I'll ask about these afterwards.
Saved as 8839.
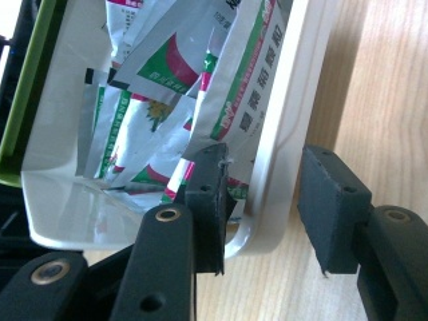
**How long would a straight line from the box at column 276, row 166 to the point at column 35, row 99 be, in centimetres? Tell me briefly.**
Roughly 16.6 centimetres in a straight line.

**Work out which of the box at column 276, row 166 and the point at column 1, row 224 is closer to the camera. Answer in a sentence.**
That's the box at column 276, row 166.

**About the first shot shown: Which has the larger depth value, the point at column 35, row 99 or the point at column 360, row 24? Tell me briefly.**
Probably the point at column 35, row 99.

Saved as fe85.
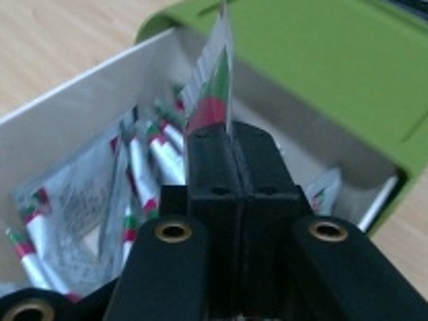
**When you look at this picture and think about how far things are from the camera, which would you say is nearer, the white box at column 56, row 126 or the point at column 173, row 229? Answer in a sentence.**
Pretty sure it's the point at column 173, row 229.

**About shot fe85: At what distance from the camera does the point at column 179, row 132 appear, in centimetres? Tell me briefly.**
24.2 centimetres from the camera.

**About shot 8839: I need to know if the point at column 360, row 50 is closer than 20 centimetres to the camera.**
yes

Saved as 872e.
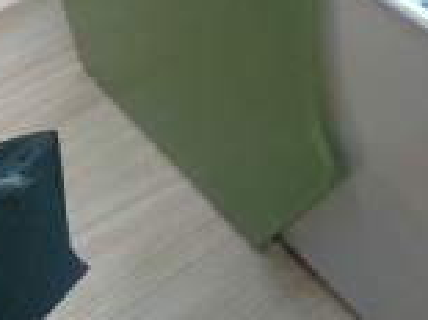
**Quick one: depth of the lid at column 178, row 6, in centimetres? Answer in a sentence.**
I'd say 15.1 centimetres.

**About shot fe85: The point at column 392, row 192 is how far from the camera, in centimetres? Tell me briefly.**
Approximately 18.4 centimetres.

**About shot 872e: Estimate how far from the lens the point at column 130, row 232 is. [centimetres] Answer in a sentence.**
The point at column 130, row 232 sits about 20.6 centimetres away.

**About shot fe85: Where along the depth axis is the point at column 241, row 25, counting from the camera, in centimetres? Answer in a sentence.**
The camera is 22.9 centimetres from the point at column 241, row 25.

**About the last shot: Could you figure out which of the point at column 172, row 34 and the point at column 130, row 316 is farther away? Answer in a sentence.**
The more distant is the point at column 130, row 316.

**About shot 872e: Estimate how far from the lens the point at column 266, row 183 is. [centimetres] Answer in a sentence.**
I'd say 15.9 centimetres.

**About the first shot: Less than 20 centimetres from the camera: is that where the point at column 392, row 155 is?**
yes

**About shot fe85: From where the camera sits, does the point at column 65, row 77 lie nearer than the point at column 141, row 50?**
no

